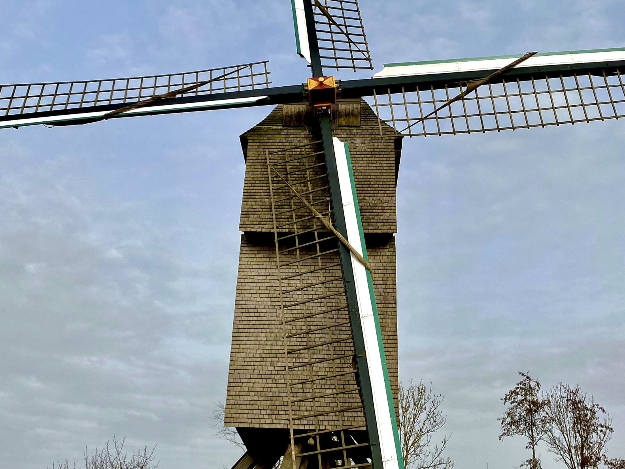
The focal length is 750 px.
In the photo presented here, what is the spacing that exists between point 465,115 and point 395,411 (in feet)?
18.2

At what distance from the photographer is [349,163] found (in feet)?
42.7

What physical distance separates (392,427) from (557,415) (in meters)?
14.8

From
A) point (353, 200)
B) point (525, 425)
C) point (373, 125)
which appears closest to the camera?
point (353, 200)

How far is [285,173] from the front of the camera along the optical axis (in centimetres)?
1436

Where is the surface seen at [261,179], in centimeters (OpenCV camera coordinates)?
(-99, -108, 1457)

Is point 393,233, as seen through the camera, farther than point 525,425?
No

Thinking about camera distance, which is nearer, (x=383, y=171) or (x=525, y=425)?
(x=383, y=171)

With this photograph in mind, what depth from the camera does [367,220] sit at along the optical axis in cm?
1424

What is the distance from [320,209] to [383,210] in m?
1.31

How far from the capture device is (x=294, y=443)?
12699 millimetres

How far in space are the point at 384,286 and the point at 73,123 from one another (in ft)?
21.5

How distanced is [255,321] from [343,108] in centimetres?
464

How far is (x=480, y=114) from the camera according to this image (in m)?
13.6

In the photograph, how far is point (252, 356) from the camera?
13.6 metres

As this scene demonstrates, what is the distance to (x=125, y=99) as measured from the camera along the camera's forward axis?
14.3 metres

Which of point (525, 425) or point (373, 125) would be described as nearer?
point (373, 125)

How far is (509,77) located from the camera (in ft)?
44.6

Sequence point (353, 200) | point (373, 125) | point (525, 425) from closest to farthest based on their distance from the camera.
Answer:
point (353, 200) → point (373, 125) → point (525, 425)

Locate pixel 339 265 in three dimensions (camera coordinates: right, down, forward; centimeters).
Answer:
(48, 54, 1319)

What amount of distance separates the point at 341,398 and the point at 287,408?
3.15 feet

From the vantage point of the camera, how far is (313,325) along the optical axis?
538 inches

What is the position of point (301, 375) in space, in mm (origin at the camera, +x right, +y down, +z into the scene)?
(-204, 2493, 13342)
